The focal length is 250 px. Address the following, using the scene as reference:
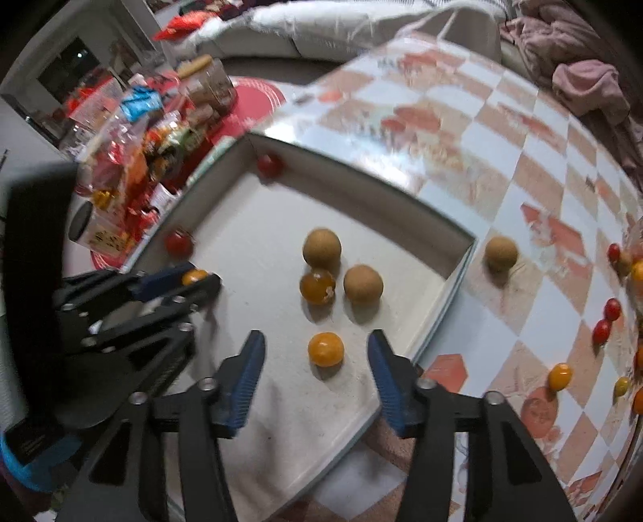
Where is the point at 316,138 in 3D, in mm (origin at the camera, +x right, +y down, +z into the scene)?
(1, -134, 219)

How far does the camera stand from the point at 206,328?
0.174 metres

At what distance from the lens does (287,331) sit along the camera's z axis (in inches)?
6.46

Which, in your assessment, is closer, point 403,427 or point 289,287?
point 403,427

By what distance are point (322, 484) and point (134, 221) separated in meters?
0.606

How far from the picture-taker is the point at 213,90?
1.613 feet

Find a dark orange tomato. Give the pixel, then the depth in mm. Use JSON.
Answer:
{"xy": [318, 286], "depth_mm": 150}

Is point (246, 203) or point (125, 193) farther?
point (125, 193)

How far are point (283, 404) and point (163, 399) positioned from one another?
0.098 meters

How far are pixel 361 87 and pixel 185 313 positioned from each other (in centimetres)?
30.4

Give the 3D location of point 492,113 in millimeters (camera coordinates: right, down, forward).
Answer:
(217, -198, 195)

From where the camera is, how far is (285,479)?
0.430 ft

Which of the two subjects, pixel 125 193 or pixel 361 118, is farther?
pixel 125 193

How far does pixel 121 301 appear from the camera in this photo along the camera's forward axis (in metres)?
0.132

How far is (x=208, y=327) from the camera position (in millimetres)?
174

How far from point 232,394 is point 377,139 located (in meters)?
0.232

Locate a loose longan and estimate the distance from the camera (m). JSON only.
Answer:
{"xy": [500, 252], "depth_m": 0.137}

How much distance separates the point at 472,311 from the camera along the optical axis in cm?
14.9

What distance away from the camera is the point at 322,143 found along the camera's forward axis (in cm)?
21.5
